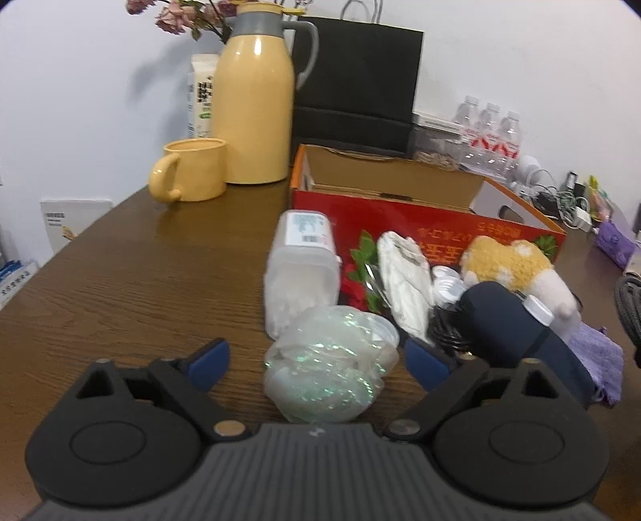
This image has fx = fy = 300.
Query: What's the distance from my viewpoint to the crumpled iridescent plastic bag near (x=325, y=373) in inches?
Result: 5.0 inches
Query: Pixel (x=252, y=80) or the white cloth near (x=405, y=277): which one is farther away from the camera?
Result: Pixel (x=252, y=80)
Query: How distant is the yellow mug near (x=192, y=172) from the white cloth near (x=405, y=277) in inches?
Result: 12.5 inches
